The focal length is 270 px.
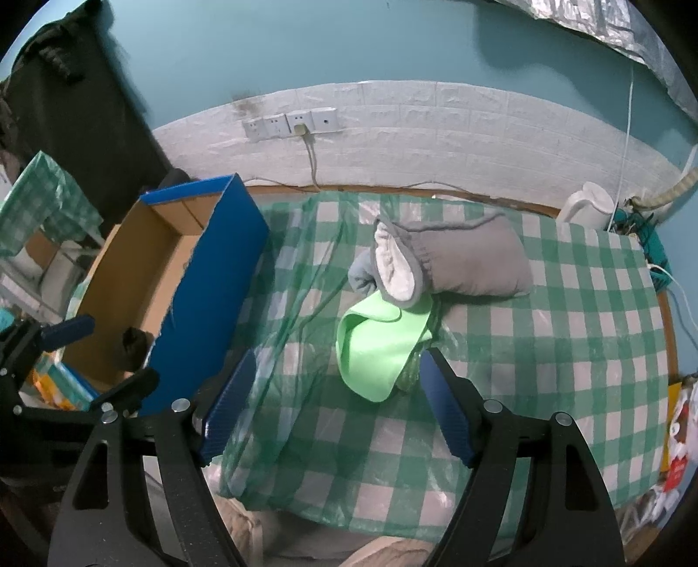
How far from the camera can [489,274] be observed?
0.792 feet

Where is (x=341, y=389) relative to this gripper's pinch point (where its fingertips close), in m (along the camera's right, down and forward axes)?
(0.003, 0.071, 0.128)

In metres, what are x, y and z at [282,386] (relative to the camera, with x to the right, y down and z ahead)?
(-0.057, 0.106, 0.258)

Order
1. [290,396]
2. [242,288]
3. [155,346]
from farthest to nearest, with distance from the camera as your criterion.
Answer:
[242,288] > [290,396] > [155,346]

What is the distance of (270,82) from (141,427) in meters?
0.859

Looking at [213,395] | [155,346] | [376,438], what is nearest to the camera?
[213,395]

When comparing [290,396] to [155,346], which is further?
[290,396]

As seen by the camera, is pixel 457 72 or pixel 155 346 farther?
pixel 457 72

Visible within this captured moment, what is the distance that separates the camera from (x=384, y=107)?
626 millimetres

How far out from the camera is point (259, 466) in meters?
0.213

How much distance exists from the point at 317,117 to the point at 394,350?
0.731 meters

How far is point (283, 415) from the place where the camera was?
24.2cm

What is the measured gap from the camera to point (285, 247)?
349 millimetres

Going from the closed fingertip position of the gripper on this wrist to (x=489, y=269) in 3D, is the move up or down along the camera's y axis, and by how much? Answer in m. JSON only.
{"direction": "up", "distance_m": 0.049}

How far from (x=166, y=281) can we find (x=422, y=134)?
0.738 meters

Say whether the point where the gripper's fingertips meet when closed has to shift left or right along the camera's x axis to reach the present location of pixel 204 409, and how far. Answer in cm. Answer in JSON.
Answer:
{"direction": "left", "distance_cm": 4.3}

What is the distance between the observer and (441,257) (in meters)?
0.230

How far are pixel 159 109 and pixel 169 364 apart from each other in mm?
1073

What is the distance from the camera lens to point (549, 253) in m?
0.286

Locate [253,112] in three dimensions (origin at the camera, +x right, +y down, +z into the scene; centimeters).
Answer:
(-27.6, -55.4, 72.6)

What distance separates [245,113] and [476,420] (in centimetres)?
96.0

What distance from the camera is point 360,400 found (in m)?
0.250

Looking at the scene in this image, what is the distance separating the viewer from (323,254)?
0.333 meters

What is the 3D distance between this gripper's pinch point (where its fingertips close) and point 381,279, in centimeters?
15.3

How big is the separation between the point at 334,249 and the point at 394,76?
21.67 inches

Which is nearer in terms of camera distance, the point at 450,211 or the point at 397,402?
the point at 397,402

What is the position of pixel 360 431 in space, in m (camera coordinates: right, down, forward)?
(0.022, 0.145, 0.233)
